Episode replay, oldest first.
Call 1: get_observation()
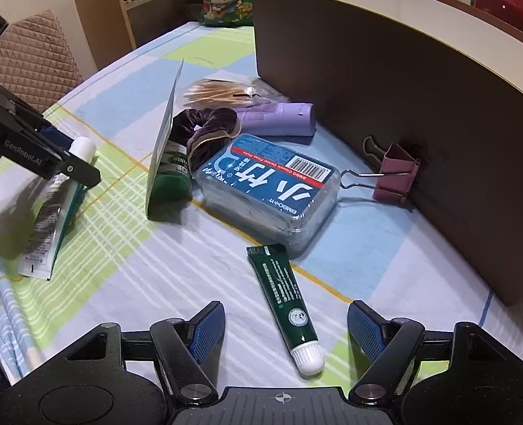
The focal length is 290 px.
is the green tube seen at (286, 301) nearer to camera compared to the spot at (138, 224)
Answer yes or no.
Yes
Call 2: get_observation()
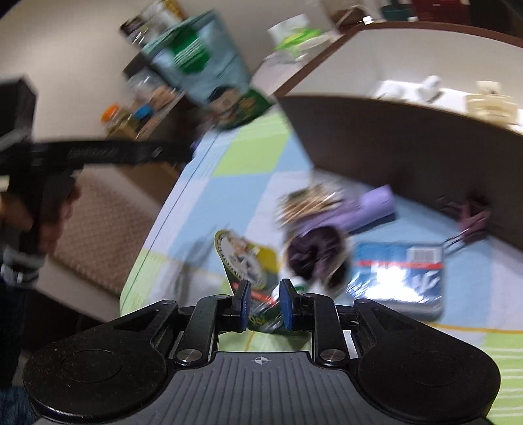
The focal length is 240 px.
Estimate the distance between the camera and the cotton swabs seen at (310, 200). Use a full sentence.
The picture puts the cotton swabs seen at (310, 200) at a depth of 24.9 cm.
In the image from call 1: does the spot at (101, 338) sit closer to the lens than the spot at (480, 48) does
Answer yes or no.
Yes
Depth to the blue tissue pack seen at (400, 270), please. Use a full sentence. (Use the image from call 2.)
Looking through the camera, the blue tissue pack seen at (400, 270) is about 16.5 cm away.
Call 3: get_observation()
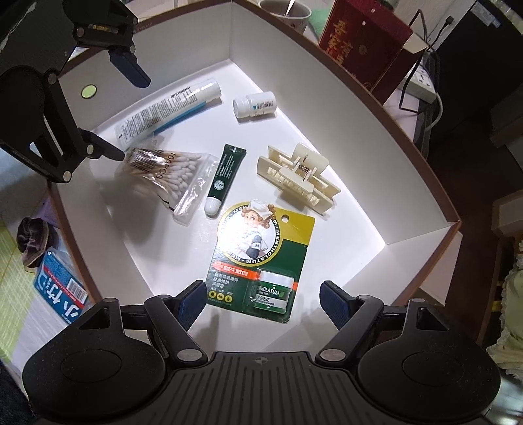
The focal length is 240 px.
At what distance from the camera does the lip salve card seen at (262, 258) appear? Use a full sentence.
From where the picture was taken, the lip salve card seen at (262, 258) is about 24.1 cm away.
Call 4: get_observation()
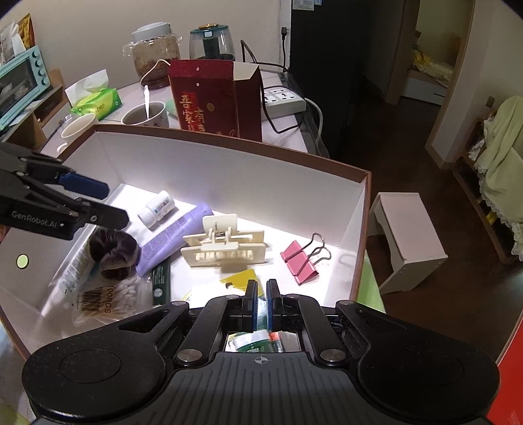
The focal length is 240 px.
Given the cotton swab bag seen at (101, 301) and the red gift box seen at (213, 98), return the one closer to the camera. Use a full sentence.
When the cotton swab bag seen at (101, 301) and the red gift box seen at (213, 98) are compared by distance to the camera, the closer is the cotton swab bag.
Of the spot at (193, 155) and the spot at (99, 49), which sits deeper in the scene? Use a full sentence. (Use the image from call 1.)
Ranking the spot at (193, 155) and the spot at (99, 49) by depth, the farther comes out as the spot at (99, 49).
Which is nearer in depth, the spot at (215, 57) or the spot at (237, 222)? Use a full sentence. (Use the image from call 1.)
The nearer to the camera, of the spot at (215, 57) and the spot at (237, 222), is the spot at (237, 222).
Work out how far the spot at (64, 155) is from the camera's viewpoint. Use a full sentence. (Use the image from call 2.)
The spot at (64, 155) appears at a camera distance of 10.8 cm.
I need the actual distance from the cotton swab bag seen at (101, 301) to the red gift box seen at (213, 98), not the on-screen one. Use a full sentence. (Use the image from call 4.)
The distance from the cotton swab bag seen at (101, 301) to the red gift box seen at (213, 98) is 26.3 cm.
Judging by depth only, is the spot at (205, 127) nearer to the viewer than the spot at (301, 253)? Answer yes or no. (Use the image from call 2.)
No
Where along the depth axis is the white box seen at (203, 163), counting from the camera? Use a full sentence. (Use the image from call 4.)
The distance from the camera to the white box seen at (203, 163) is 24.4 cm.
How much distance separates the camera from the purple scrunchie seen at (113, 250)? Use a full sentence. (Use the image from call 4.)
From the lens, the purple scrunchie seen at (113, 250) is about 23.5 cm away.
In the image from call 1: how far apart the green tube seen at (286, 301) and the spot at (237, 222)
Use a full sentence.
The estimated distance from the spot at (237, 222) to the green tube seen at (286, 301) is 7.0 cm.
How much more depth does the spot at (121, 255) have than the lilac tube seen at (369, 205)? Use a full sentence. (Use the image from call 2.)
The distance from the camera to the spot at (121, 255) minus the distance to the lilac tube seen at (369, 205) comes out to 83.2 cm.
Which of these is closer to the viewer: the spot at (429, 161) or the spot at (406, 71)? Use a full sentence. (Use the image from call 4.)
The spot at (429, 161) and the spot at (406, 71) differ in depth, and the closer of them is the spot at (429, 161).
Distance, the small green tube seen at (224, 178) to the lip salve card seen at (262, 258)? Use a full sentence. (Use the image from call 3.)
Measured in 3D, the distance from the small green tube seen at (224, 178) to the lip salve card seen at (262, 258) is 9.0 cm.
